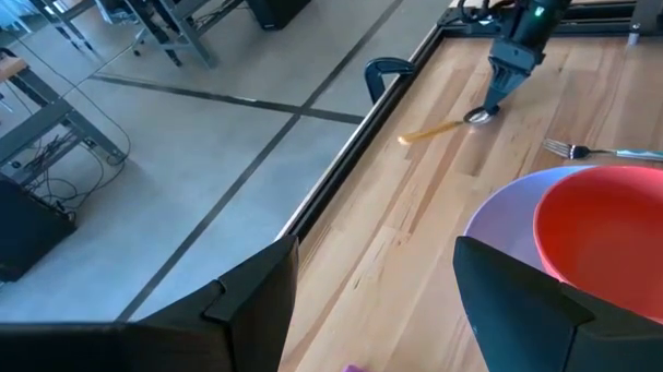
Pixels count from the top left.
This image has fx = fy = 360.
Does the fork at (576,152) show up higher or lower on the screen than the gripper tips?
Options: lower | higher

higher

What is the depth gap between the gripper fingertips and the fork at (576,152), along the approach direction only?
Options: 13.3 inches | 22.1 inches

13.3 inches

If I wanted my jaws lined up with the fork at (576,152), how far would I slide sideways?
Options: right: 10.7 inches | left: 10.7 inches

right: 10.7 inches

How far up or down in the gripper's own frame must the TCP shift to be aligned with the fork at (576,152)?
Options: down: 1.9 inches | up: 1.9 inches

down: 1.9 inches

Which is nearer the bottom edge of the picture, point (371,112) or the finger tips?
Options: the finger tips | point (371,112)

the finger tips

